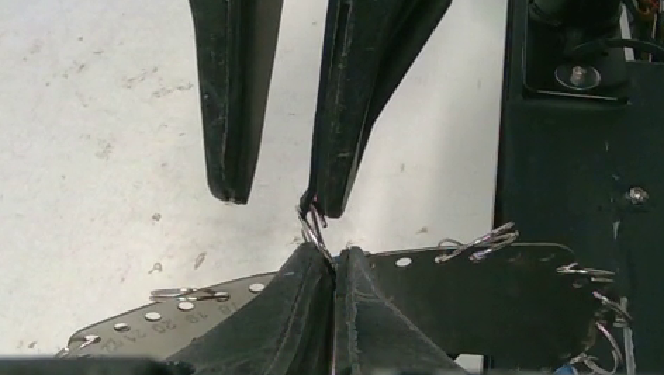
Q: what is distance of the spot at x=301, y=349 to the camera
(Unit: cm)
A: 8.8
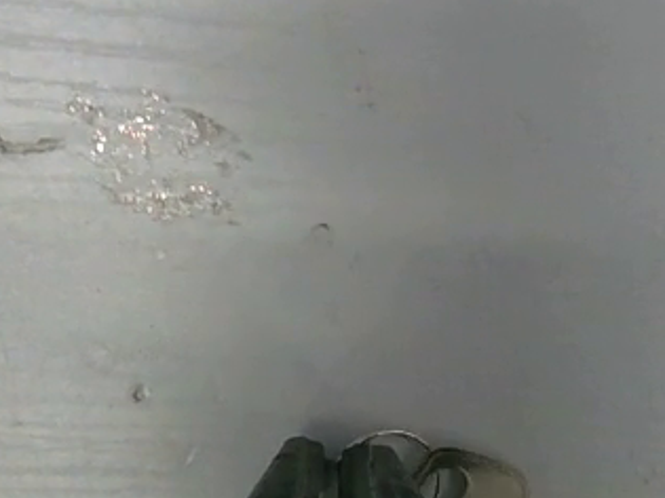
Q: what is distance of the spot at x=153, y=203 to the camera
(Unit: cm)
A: 14.1
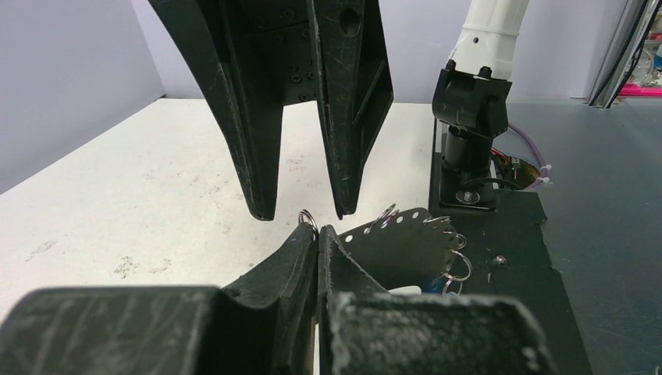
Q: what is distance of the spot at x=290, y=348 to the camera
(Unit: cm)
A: 7.1
